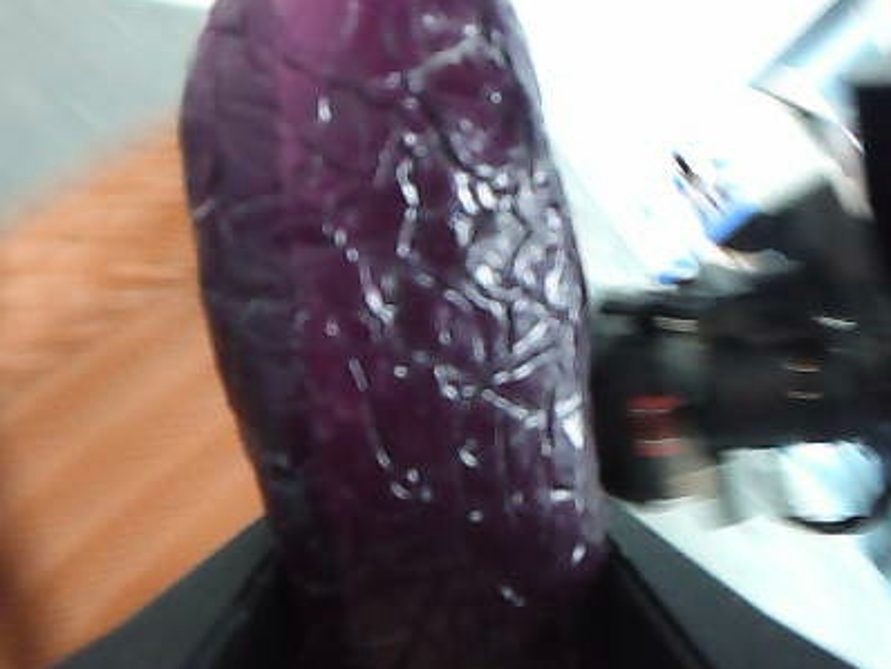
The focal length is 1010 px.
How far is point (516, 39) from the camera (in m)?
0.09
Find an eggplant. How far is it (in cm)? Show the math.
Position in the image: (392, 280)
Endpoints: (242, 434), (586, 358)
Size in pixels = √((586 - 242)² + (434 - 358)²) = 352 px
Real size ≈ 3.4 cm
Distance from the camera = focal length × real size / size in pixels = 1010 × 3.4 / 352 = 9.8 cm
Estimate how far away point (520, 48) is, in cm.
9.5
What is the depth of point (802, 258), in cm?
32.7
